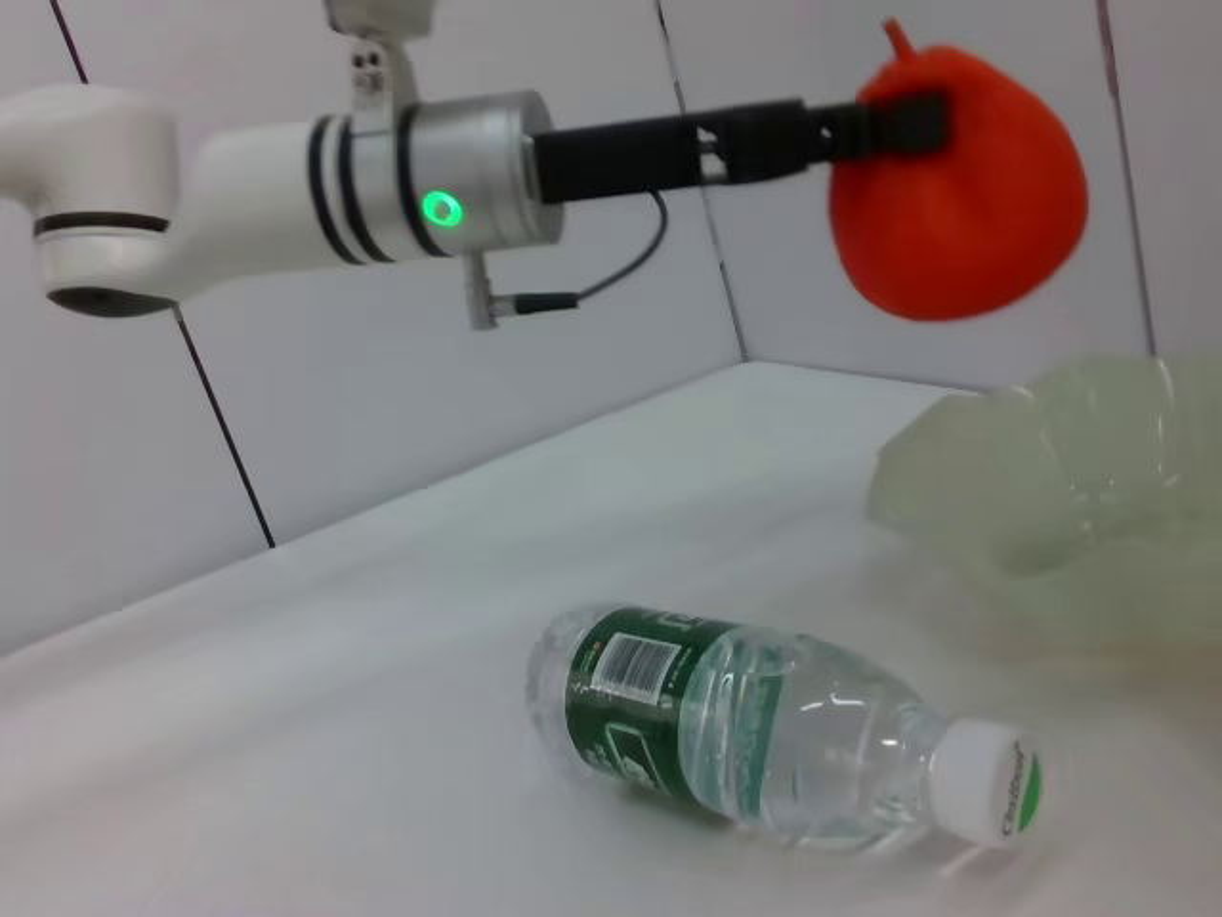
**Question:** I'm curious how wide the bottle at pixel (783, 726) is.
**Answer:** Best guess: 6.1 cm.

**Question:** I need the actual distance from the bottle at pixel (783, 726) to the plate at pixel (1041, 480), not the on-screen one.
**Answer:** Somewhere around 23.0 cm.

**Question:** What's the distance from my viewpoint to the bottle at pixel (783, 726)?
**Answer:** About 34.3 cm from the camera.

